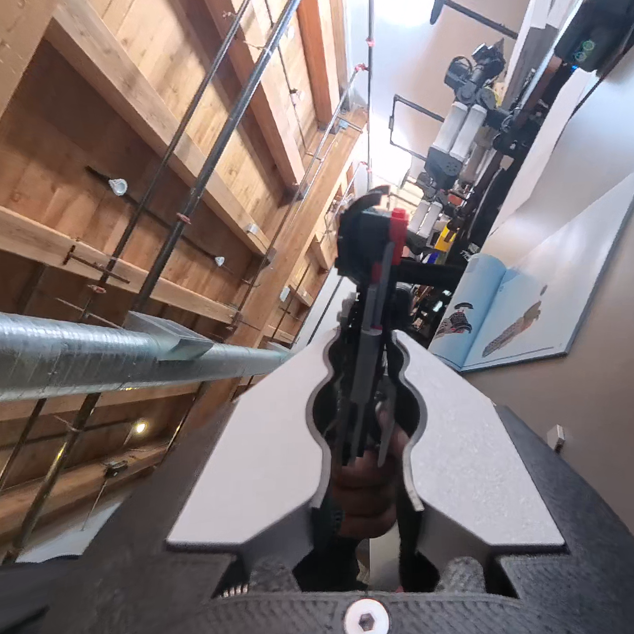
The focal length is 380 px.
Operator: Let me check the distance from point column 575, row 512 to point column 29, row 409.
1) 1.09 metres 2) 2.08 metres 3) 0.57 metres 4) 3.96 metres
Robot: 4
Operator: Let me check the distance from point column 15, row 392 to point column 136, row 203.
1) 2.14 metres 2) 3.14 metres
Robot: 1
Operator: Let me check the distance from point column 273, row 42 to point column 52, row 502.
1) 3.08 metres 2) 4.78 metres 3) 7.42 metres 4) 11.51 metres
Robot: 2
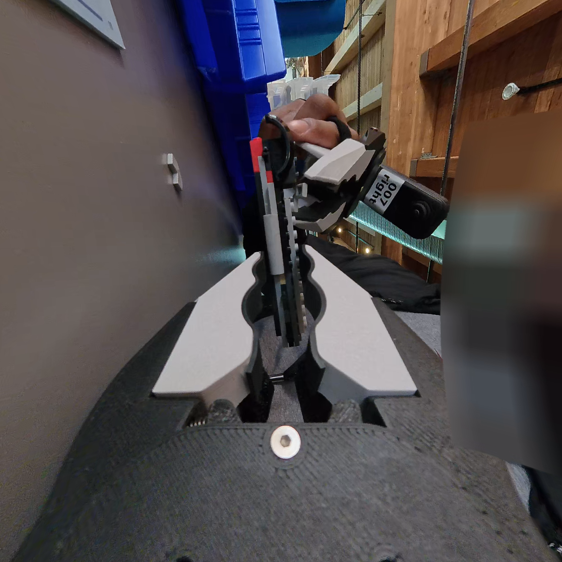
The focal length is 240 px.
Operator: Let me check the distance from point column 536, row 490 to point column 69, row 314.
1) 0.53 metres 2) 0.28 metres 3) 0.14 metres
Robot: 2
Operator: Let me check the distance from point column 512, row 95 to point column 428, row 83.
1) 0.87 metres 2) 1.79 metres 3) 1.25 metres 4) 2.58 metres
Robot: 3
Operator: Let me check the distance from point column 422, row 170 to point column 112, row 334.
1) 2.91 metres 2) 4.17 metres
Robot: 2
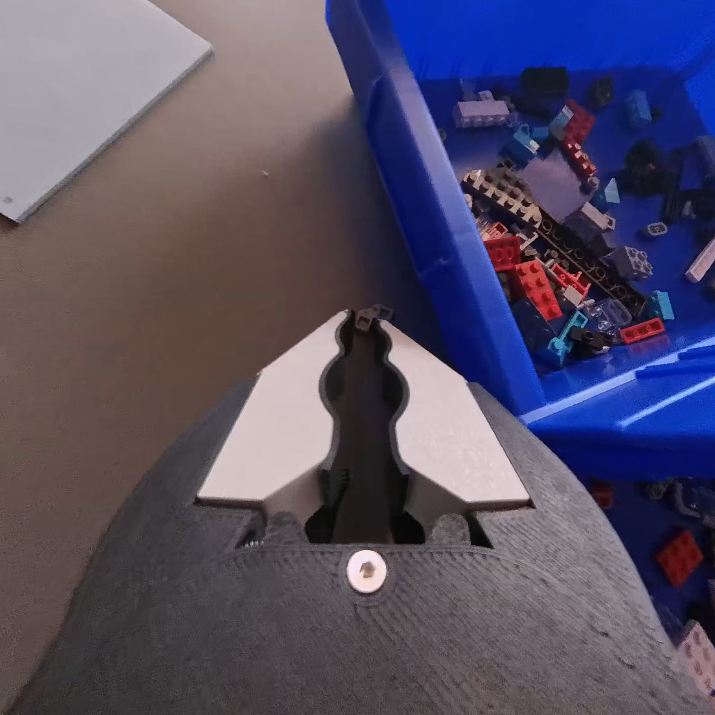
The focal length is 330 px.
Operator: Let me check the distance from point column 638, row 248 to point column 332, row 282.
1) 0.09 metres 2) 0.02 metres 3) 0.04 metres 4) 0.19 metres
Robot: 4
Operator: Let me check the distance from point column 709, row 7 to point column 142, row 401.
1) 0.19 metres 2) 0.60 metres 3) 0.28 metres 4) 0.41 metres
Robot: 4
Operator: Let me check the distance from point column 242, row 252 to point column 246, row 341.
1) 0.12 metres 2) 0.04 metres 3) 0.19 metres 4) 0.07 metres
Robot: 2
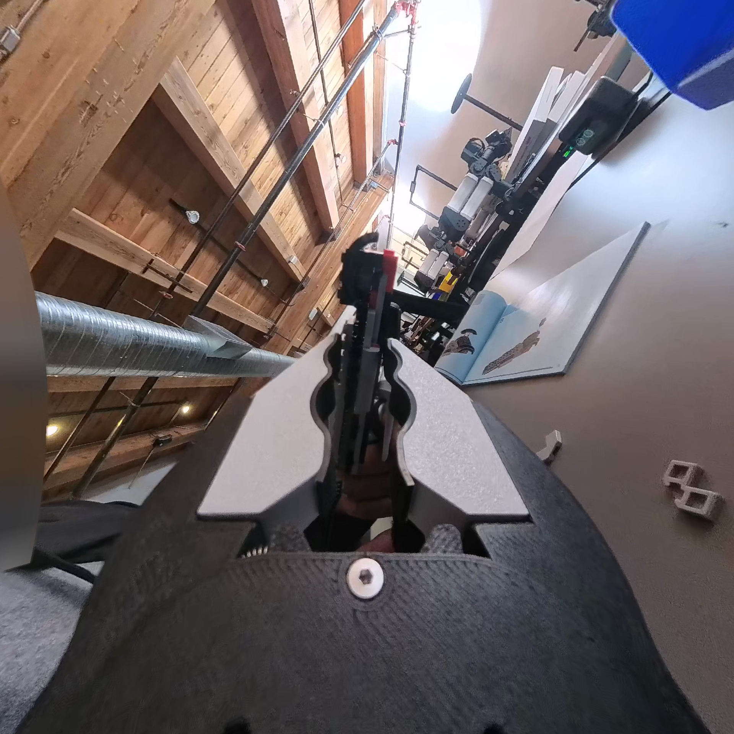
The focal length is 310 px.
Operator: Let me check the distance from point column 98, row 218 to point column 134, row 78.
1) 1.33 metres 2) 2.17 metres
Robot: 1
Operator: Let me check the distance from point column 221, row 254 to point column 252, row 363.
1) 1.48 metres 2) 9.64 metres 3) 2.77 metres 4) 5.17 metres
Robot: 1
Operator: Let me check the distance from point column 434, row 340 to point column 131, row 211.
1) 6.01 metres 2) 3.24 metres
Robot: 2
